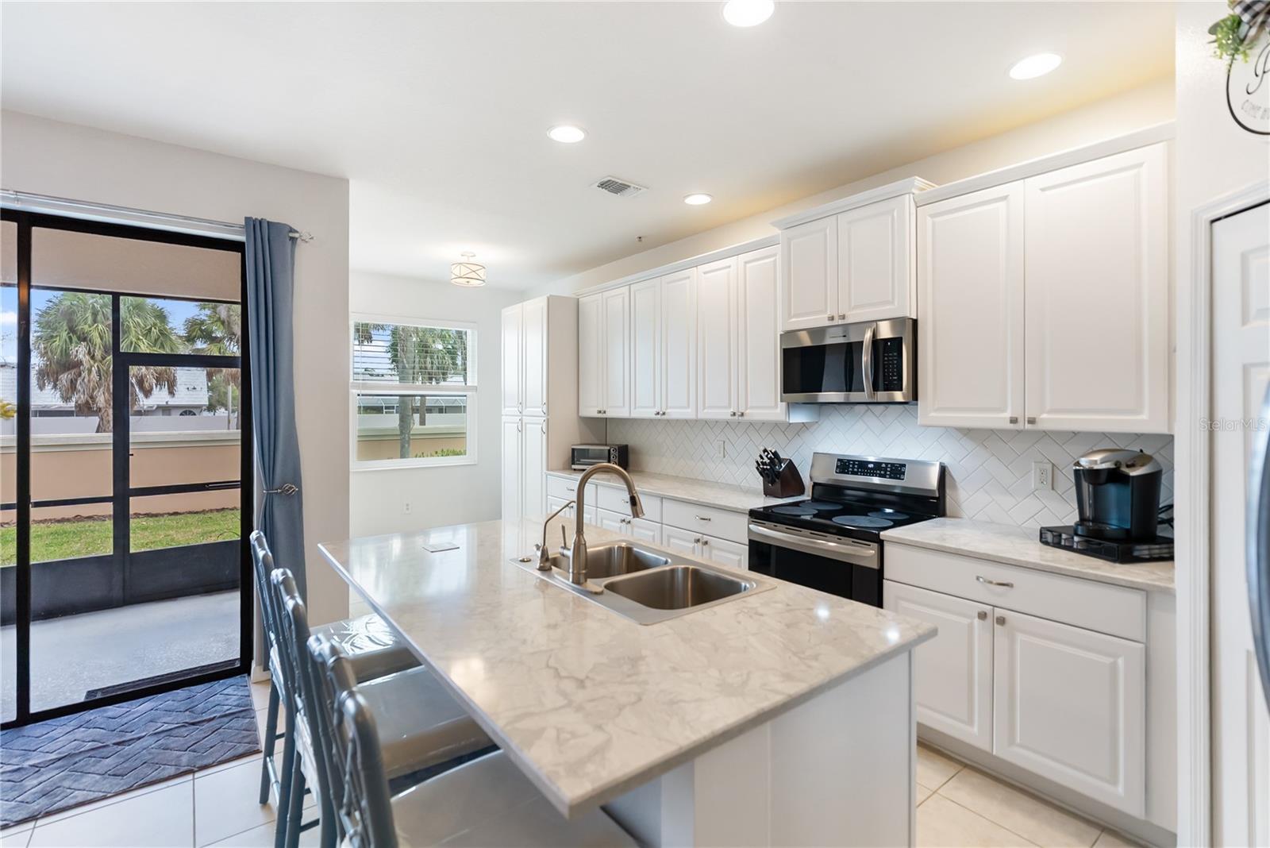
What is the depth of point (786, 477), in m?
3.496
